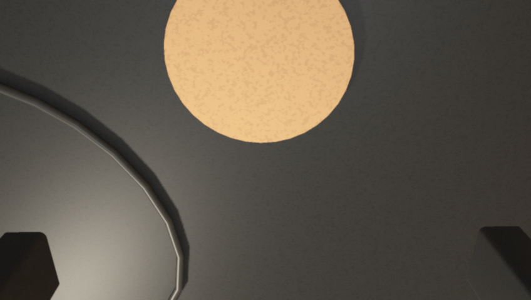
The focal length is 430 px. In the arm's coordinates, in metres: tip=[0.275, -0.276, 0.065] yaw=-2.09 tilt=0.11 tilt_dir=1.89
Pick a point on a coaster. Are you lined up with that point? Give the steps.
Coaster: at (259, 64)
Going straight down, the gripper lands at: (279, 82)
Offset right in the picture ≈ -0.010 m
Offset up in the picture ≈ 0.009 m
Picture right, in the arm's axes = (cos(yaw), sin(yaw)) = (cos(-2.09), sin(-2.09)) = (-0.496, -0.868)
Picture up, in the arm's axes = (-sin(yaw), cos(yaw)) = (0.868, -0.496)
Move = offset right · picture right + offset up · picture up = -0.010 · (-0.496, -0.868) + 0.009 · (0.868, -0.496) = (0.013, 0.004) m
Goal = tip + move = (0.275, -0.276) + (0.013, 0.004) = (0.288, -0.272) m
Length of the move = √(0.013² + 0.004²) = 0.014 m
Lined up (within 0.02 m)? 0.014 < 0.02, so yes
